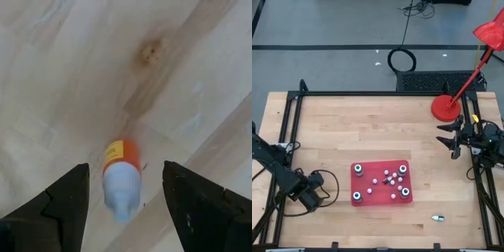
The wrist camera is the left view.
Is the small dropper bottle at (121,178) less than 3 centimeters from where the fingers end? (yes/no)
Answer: Yes
